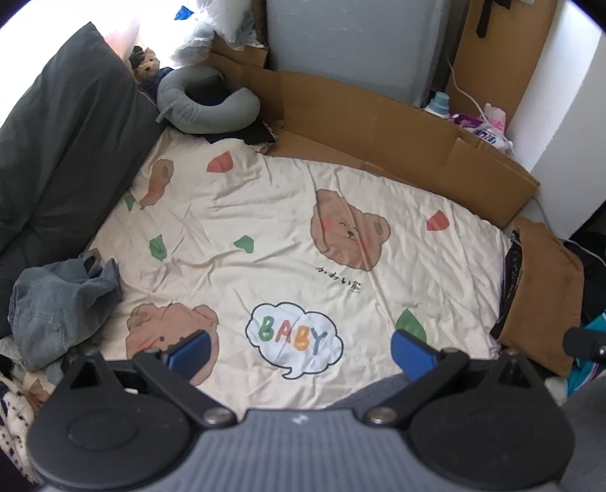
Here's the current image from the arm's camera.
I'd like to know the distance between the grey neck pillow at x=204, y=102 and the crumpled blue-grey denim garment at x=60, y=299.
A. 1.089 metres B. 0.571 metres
B. 0.571 metres
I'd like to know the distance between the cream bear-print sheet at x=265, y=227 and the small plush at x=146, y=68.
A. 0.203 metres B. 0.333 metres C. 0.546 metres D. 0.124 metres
C. 0.546 metres
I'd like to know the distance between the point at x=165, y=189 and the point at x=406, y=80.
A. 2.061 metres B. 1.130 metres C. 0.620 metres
C. 0.620 metres
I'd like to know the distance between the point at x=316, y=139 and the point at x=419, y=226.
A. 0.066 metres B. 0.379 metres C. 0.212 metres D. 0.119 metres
B. 0.379 metres
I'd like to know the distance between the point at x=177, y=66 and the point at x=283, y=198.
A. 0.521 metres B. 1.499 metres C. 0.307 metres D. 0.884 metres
A. 0.521 metres
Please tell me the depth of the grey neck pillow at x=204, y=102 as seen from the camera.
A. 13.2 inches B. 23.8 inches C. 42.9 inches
B. 23.8 inches
